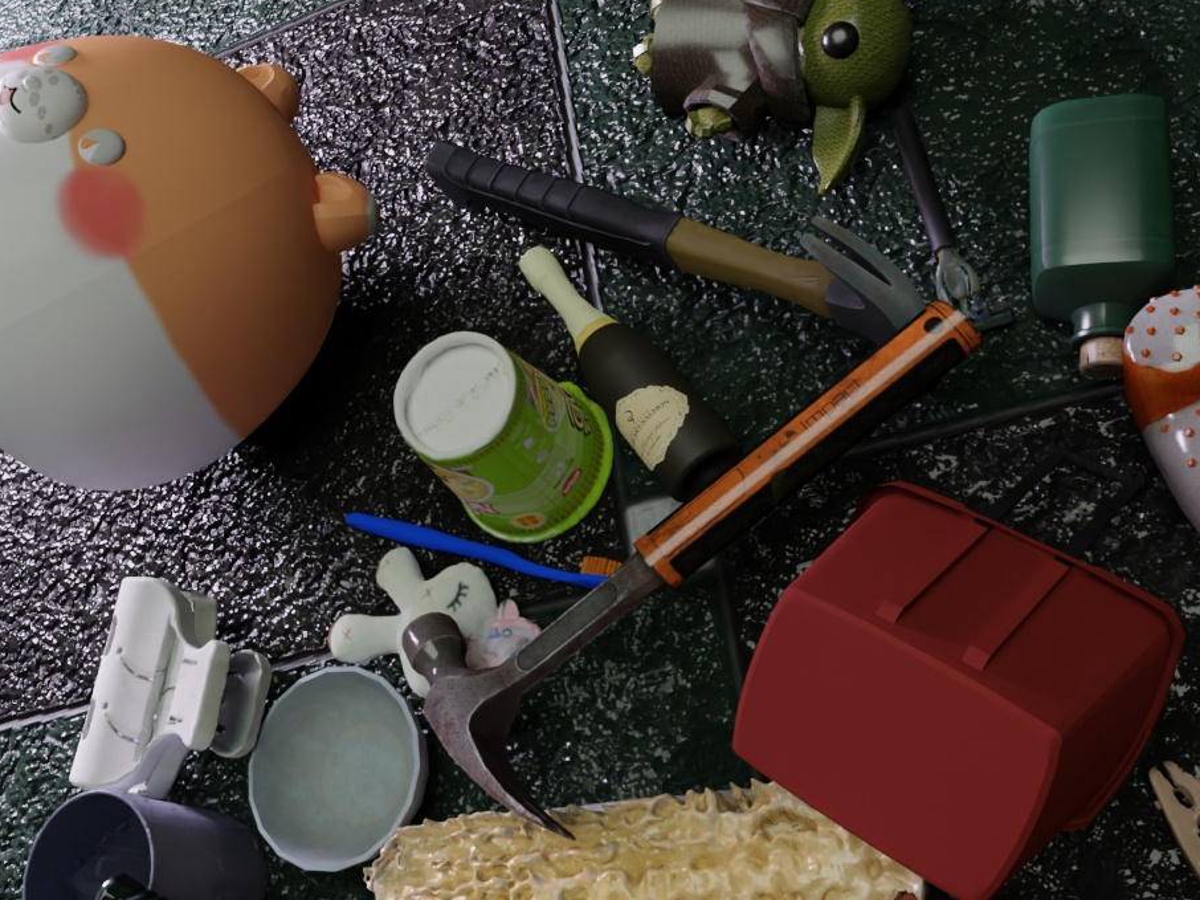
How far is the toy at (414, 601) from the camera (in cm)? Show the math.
Edges: (380, 559), (512, 656)
Real span ≈ 9.0 cm
Apparent span = √((512 − 380)² + (656 − 559)²) = 164 px
Focal length ≈ 1220 px
Distance from the camera = focal length × real span / apparent span = 1220 × 9.0 / 164 = 67.0 cm
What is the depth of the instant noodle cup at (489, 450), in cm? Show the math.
Edges: (422, 347), (588, 513)
Real span ≈ 12.7 cm
Apparent span = √((588 − 422)² + (513 − 347)²) = 235 px
Distance from the camera = focal length × real span / apparent span = 1220 × 12.7 / 235 = 65.9 cm
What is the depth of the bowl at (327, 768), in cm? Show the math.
Edges: (337, 666), (337, 871)
Real span ≈ 11.2 cm
Apparent span = 871 − 666 = 205 px
Distance from the camera = focal length × real span / apparent span = 1220 × 11.2 / 205 = 66.7 cm
